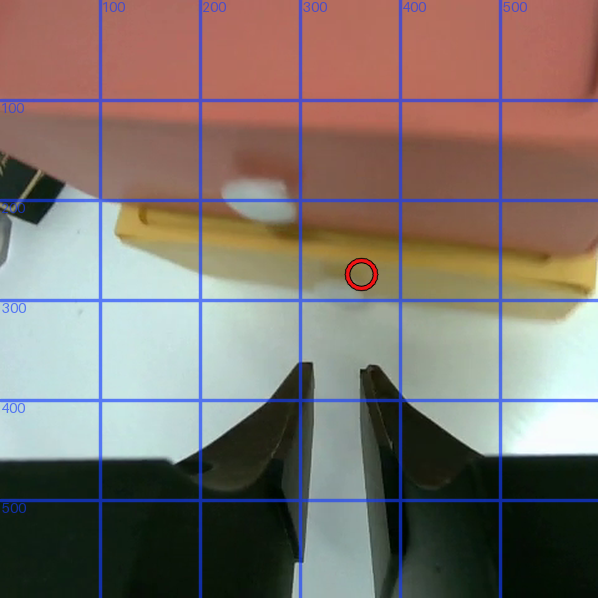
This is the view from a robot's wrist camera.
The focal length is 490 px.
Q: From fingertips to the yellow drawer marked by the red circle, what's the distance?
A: 5.6 cm away.
